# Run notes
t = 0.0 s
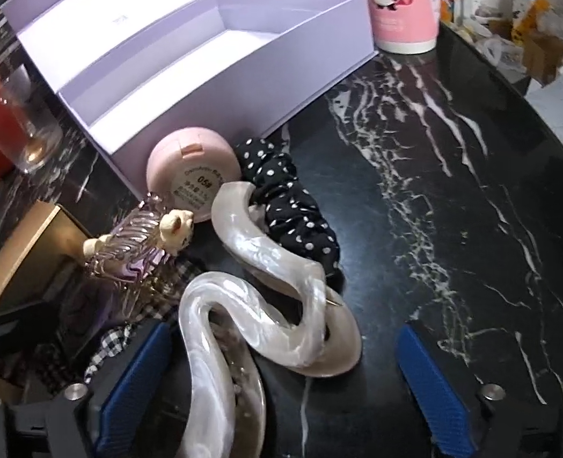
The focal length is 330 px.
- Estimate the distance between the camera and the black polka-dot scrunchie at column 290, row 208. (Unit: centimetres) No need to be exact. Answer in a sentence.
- From the lens, the black polka-dot scrunchie at column 290, row 208 is about 14 cm away.
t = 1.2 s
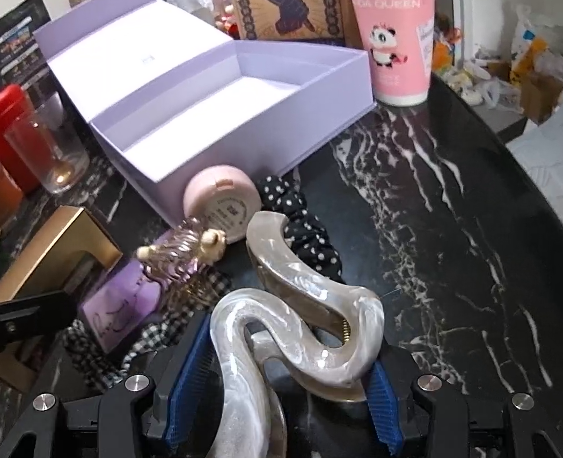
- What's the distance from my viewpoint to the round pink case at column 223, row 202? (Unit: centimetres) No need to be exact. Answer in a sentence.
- The camera is separated from the round pink case at column 223, row 202 by 20 cm.
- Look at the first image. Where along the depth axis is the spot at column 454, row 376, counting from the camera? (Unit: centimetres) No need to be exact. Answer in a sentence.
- In camera coordinates, the spot at column 454, row 376 has a depth of 8 cm.
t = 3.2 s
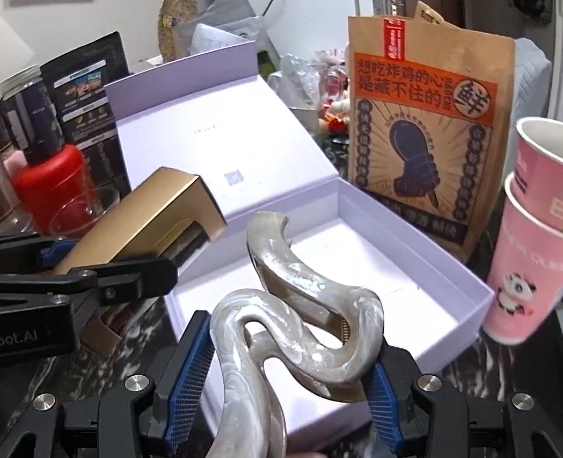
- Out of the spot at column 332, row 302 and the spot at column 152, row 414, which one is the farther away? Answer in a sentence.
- Between the spot at column 332, row 302 and the spot at column 152, row 414, the greater distance from the camera belongs to the spot at column 332, row 302.
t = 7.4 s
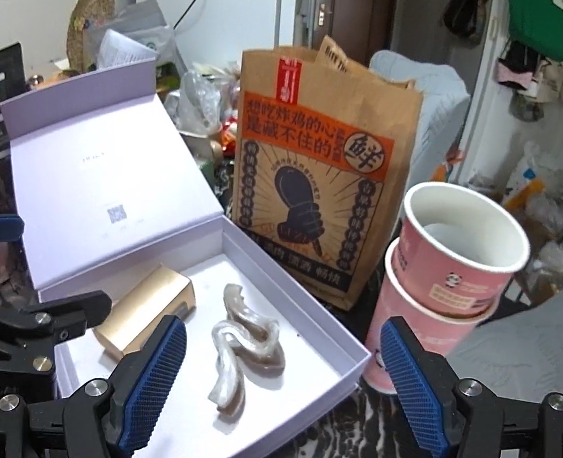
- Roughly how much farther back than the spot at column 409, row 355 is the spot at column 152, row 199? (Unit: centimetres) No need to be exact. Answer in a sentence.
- Measured from the camera, the spot at column 152, row 199 sits behind the spot at column 409, row 355 by 25 cm.
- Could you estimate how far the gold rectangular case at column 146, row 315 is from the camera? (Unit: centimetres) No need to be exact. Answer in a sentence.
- Seen from the camera, the gold rectangular case at column 146, row 315 lies at a depth of 27 cm.
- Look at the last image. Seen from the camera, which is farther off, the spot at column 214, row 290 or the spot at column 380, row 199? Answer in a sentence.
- Looking at the spot at column 214, row 290 and the spot at column 380, row 199, the one further back is the spot at column 214, row 290.
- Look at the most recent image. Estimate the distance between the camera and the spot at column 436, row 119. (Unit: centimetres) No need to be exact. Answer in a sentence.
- The spot at column 436, row 119 has a depth from the camera of 46 cm.
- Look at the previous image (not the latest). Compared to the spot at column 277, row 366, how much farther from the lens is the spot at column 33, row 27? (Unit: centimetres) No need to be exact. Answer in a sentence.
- The extra depth of the spot at column 33, row 27 over the spot at column 277, row 366 is 15 cm.
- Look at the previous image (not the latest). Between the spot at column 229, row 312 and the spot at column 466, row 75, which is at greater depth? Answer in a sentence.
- As for the spot at column 229, row 312 and the spot at column 466, row 75, the farther away is the spot at column 466, row 75.
